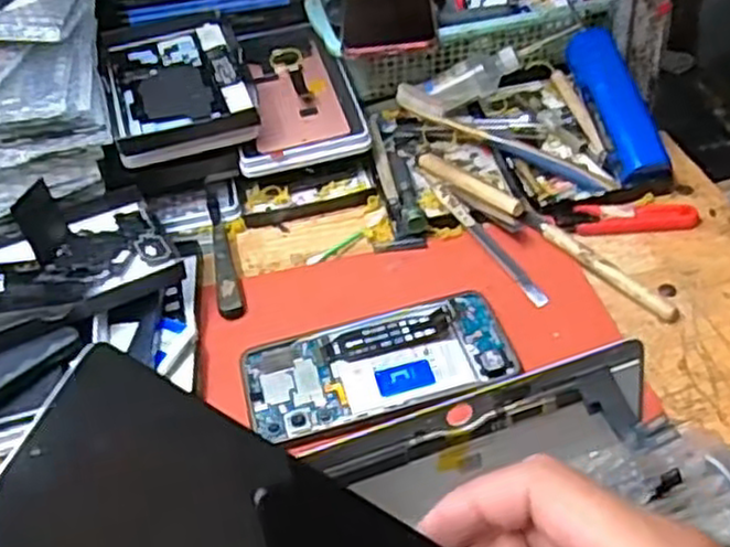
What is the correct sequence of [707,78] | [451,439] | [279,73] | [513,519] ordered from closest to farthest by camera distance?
1. [513,519]
2. [451,439]
3. [279,73]
4. [707,78]

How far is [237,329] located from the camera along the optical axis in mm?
518

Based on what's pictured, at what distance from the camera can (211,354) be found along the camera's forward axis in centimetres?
50.3

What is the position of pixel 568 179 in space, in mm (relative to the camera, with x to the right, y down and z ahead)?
(149, -69, 588)

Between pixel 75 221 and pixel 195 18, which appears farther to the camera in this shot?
pixel 195 18

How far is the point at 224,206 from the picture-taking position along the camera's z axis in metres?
0.603

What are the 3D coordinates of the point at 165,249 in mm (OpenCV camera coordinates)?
(-130, -15, 526)

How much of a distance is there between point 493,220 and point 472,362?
126 mm

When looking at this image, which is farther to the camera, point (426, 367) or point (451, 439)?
point (426, 367)

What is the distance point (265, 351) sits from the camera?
500 millimetres

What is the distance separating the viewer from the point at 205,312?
0.526m

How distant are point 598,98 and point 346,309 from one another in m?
0.245

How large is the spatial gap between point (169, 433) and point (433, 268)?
7.91 inches

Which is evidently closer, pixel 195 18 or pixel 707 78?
pixel 195 18

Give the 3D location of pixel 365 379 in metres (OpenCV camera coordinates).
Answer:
(0.000, 0.062, 0.471)

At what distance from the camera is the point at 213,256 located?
0.561m

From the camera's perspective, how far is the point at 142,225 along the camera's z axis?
21.83 inches

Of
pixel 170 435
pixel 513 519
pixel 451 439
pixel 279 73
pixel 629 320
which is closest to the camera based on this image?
pixel 513 519

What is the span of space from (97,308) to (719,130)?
0.719 m

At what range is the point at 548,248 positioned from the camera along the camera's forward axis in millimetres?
539

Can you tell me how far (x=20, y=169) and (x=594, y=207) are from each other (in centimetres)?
39.2

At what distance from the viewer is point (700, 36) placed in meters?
0.977

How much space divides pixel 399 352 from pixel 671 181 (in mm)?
246
